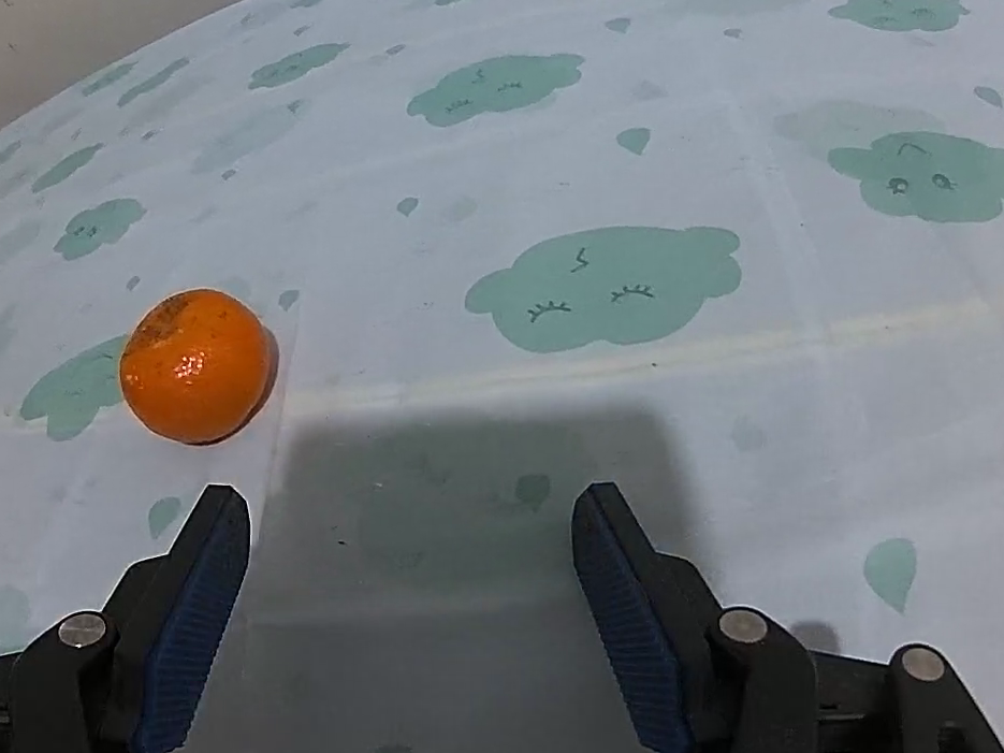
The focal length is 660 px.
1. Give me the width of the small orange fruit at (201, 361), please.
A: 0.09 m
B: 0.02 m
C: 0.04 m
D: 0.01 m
C
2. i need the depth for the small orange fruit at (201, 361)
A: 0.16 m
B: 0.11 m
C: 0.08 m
A
